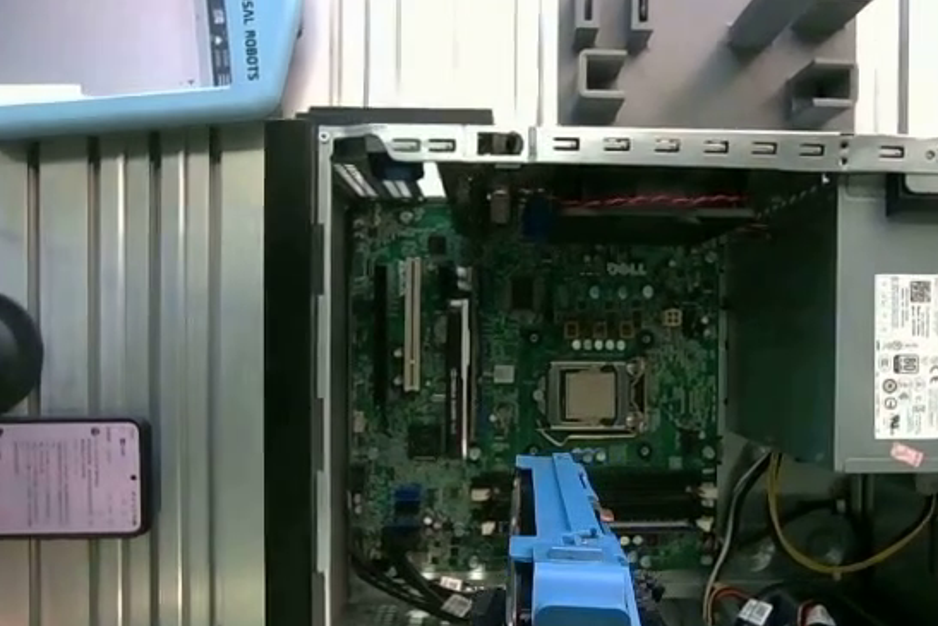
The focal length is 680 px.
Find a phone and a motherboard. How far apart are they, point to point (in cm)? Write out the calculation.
Phone: at (54, 479), depth ≈ 43.8 cm
Motherboard: at (503, 342), depth ≈ 44.8 cm
Gap across the image ≈ 30.7 cm
Depth gap = 44.8 − 43.8 = 1.0 cm
Total distance = √(gap across the image² + depth gap²) = √(30.7² + 1.0²) = 30.7 cm
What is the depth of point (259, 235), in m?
0.45
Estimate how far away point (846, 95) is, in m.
0.43
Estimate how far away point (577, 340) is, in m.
0.45
